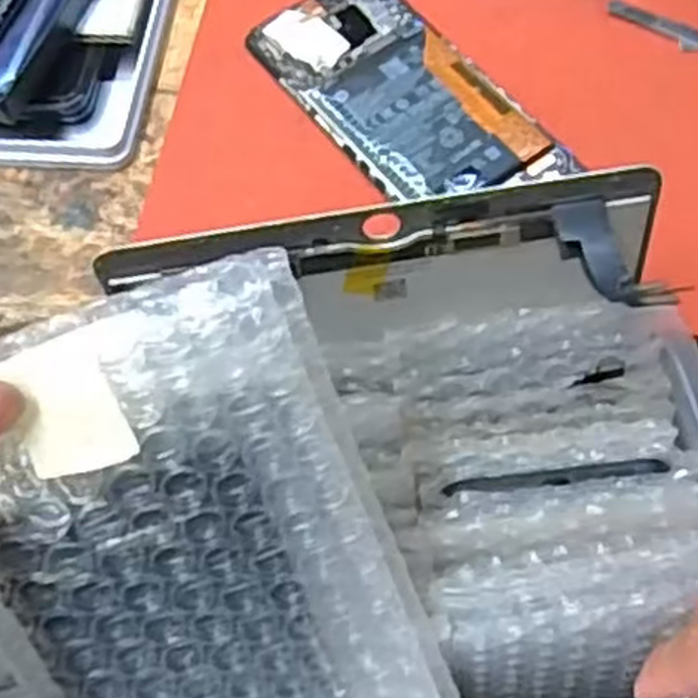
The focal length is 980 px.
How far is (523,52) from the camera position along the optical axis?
0.43m

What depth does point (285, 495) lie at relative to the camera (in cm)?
24.2

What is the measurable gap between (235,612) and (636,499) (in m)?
0.12

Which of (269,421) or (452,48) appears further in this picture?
(452,48)

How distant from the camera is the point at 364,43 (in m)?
0.43

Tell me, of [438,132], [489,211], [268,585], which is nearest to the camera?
[268,585]

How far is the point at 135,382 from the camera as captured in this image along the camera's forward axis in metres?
0.22

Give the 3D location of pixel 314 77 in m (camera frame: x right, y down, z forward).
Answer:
(-0.016, -0.120, 0.422)

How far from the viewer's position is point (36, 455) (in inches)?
8.90

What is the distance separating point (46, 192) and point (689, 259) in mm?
269

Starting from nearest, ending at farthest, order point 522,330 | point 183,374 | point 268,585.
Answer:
point 183,374 → point 268,585 → point 522,330

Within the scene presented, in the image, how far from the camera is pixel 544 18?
439 mm

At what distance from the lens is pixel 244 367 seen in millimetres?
225

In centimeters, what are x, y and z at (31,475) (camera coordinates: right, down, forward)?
(-7.1, 2.8, 22.8)

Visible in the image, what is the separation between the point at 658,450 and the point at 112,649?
0.17 meters

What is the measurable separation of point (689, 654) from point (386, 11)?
30.2 cm

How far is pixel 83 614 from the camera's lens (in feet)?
0.81

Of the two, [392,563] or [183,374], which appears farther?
[392,563]

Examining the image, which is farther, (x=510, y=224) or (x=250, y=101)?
(x=250, y=101)

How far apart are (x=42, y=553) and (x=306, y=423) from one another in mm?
67

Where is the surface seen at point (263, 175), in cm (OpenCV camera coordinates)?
(-3.6, -7.4, 41.1)

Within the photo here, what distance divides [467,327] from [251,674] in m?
0.12

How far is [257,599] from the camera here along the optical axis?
0.25 metres
